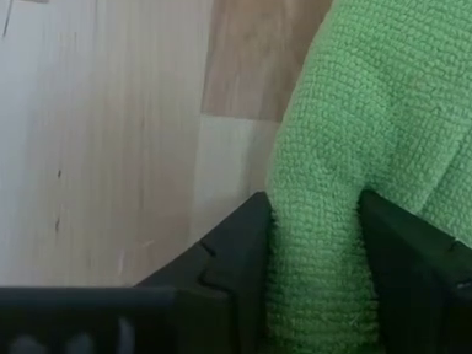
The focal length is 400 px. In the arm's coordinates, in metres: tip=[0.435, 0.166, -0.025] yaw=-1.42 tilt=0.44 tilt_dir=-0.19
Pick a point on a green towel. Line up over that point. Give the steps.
Green towel: at (318, 165)
Going straight down, the gripper lands at: (313, 205)
Error right in the picture ≈ -0.002 m
Error up in the picture ≈ 0.011 m
Picture right, in the arm's axes = (cos(yaw), sin(yaw)) = (cos(-1.42), sin(-1.42)) = (0.150, -0.989)
Picture up, in the arm's axes = (-sin(yaw), cos(yaw)) = (0.989, 0.150)
Move = error right · picture right + error up · picture up = -0.002 · (0.150, -0.989) + 0.011 · (0.989, 0.150) = (0.011, 0.004) m
New position = tip + move = (0.435, 0.166) + (0.011, 0.004) = (0.446, 0.170) m
Distance to move = √(0.011² + 0.004²) = 0.012 m
Lined up already (within 0.02 m)? 0.012 < 0.02, so yes
